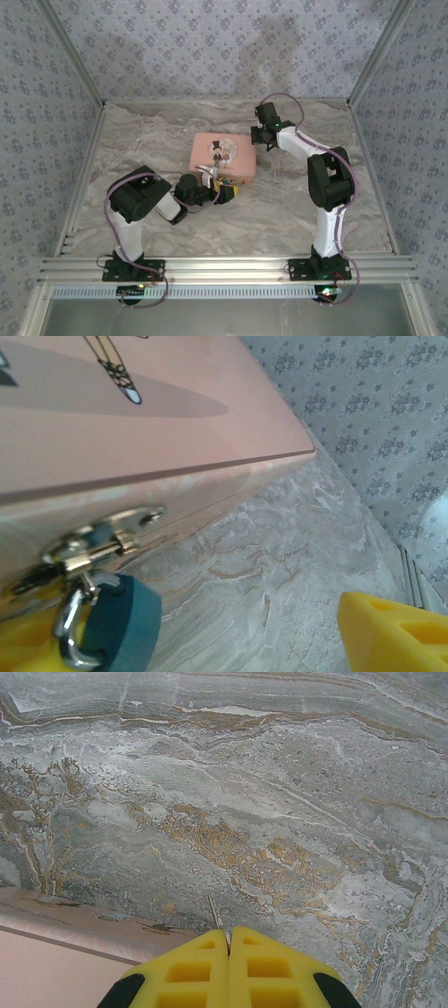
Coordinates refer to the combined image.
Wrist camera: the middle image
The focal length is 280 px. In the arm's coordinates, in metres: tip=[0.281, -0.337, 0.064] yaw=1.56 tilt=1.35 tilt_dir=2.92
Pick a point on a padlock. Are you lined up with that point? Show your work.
Padlock: at (119, 623)
Where the gripper would land, going straight down: (156, 646)
Gap right in the picture ~ -0.036 m
Gap up in the picture ~ -0.015 m, ignoring height (the point only appears above the landing spot because of the viewpoint)
Picture right, in the arm's axes = (cos(yaw), sin(yaw)) = (cos(1.56), sin(1.56)) = (0.011, 1.000)
Picture up, in the arm's axes = (-sin(yaw), cos(yaw)) = (-1.000, 0.011)
Move = gap right * picture right + gap up * picture up = -0.036 * (0.011, 1.000) + (-0.015) * (-1.000, 0.011) = (0.015, -0.036) m
Goal = tip + move = (0.281, -0.337) + (0.015, -0.036) = (0.296, -0.373) m
Distance to move = sqrt(0.015**2 + (-0.036)**2) = 0.039 m
Lined up (within 0.02 m)? 0.039 >= 0.02, so no
